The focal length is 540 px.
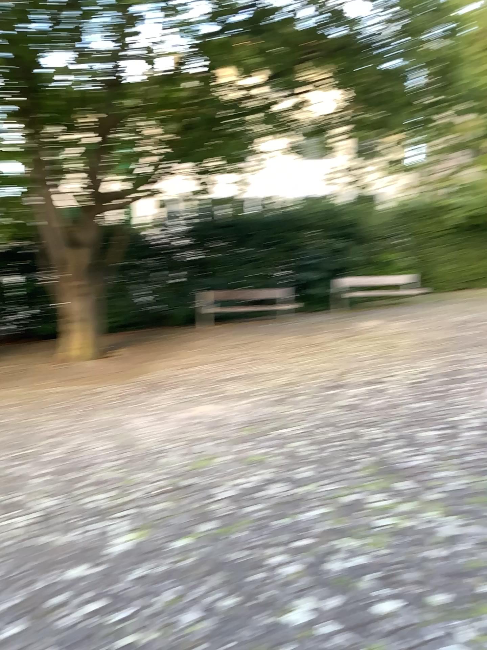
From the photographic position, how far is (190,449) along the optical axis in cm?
397

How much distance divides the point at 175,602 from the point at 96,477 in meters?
1.57

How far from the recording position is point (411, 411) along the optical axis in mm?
4355

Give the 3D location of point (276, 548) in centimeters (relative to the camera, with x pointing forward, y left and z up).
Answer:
(248, -16, -106)

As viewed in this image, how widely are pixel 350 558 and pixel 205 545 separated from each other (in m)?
0.69

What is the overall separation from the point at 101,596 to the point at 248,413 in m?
2.67

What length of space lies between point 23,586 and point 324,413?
279 centimetres

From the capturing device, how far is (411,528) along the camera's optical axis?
2547 millimetres

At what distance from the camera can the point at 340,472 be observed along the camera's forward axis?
3.30m

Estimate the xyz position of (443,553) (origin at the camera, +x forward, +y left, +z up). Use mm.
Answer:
(2305, -863, -1009)

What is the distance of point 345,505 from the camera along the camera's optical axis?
284 centimetres

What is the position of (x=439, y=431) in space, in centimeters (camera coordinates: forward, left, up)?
(383, -140, -81)

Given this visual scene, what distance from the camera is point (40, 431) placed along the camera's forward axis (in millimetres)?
4738

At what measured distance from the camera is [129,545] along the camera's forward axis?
2623 millimetres

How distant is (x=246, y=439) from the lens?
4090mm

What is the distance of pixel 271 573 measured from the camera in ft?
7.46
